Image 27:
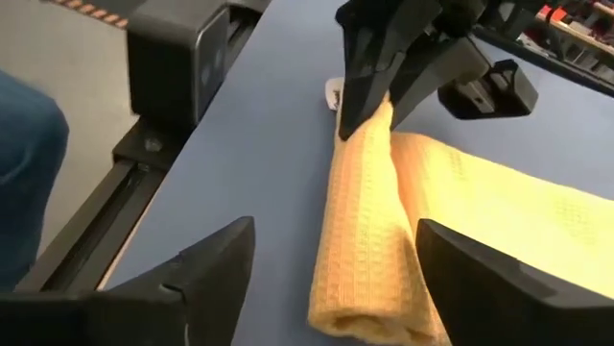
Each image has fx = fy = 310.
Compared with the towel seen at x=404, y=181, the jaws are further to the left in the image.
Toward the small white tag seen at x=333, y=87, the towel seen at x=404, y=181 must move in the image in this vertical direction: up.
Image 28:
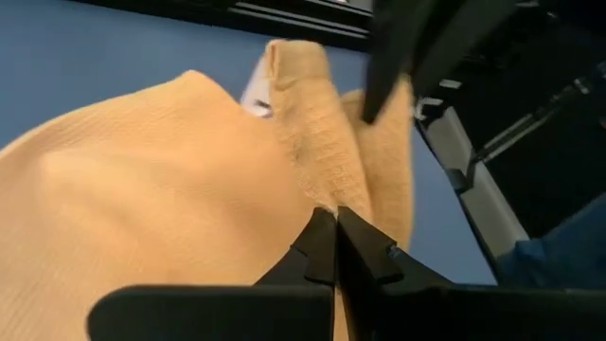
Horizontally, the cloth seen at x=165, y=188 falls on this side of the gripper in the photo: left
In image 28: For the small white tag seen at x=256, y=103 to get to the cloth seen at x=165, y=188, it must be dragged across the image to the left.
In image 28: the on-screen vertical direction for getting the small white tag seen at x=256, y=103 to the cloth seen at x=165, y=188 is down
